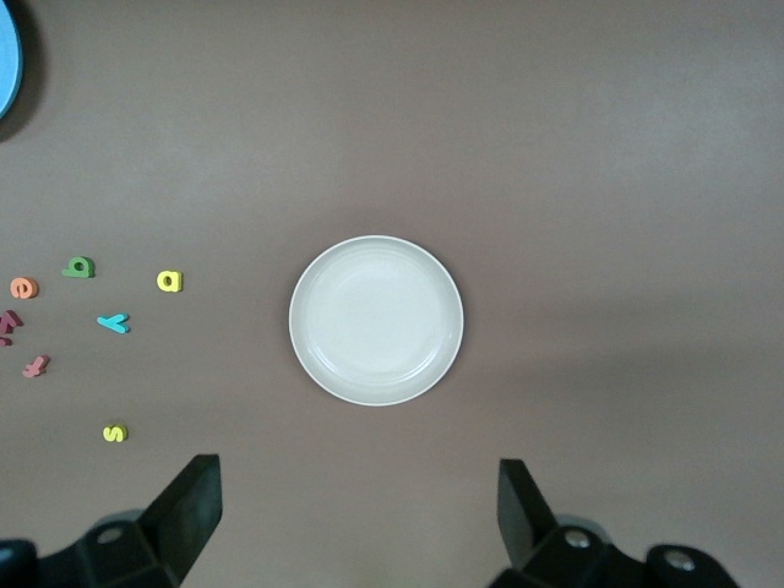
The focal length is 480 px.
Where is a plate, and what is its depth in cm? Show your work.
Location: (376, 306)
Opposite edges: (289, 320), (462, 320)
Apparent size = 462 - 289 = 173 px
Physical size ≈ 19.8 cm
Distance from the camera = focal length · physical size / apparent size = 480 · 19.8 / 173 = 54.9 cm
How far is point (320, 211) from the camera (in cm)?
54.6
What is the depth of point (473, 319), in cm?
56.5
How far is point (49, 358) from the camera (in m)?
0.581
